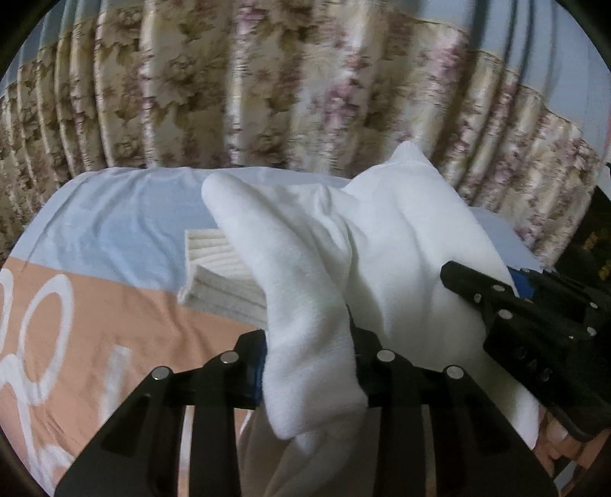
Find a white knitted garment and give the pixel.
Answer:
[381, 245]

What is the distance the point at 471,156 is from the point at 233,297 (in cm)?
71.5

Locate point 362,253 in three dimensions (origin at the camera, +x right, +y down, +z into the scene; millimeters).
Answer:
(36, 1, 150)

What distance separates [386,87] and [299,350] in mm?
615

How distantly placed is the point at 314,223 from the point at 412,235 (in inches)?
2.68

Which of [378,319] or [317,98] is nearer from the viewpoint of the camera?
[378,319]

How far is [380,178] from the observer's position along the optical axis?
7.35 inches

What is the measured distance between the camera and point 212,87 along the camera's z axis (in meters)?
0.450

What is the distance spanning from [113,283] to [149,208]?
0.122 metres

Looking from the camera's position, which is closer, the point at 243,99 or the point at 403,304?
the point at 403,304

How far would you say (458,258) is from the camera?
0.130 meters

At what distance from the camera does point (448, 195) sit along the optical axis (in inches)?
5.90

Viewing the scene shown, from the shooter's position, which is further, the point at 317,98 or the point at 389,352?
the point at 317,98

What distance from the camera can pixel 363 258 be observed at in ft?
0.484

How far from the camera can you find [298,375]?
0.228ft

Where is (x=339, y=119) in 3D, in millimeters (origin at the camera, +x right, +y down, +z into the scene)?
(69, -276, 434)

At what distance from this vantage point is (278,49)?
14.74 inches

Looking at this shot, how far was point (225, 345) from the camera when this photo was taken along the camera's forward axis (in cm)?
17.0

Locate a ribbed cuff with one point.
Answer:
[218,268]
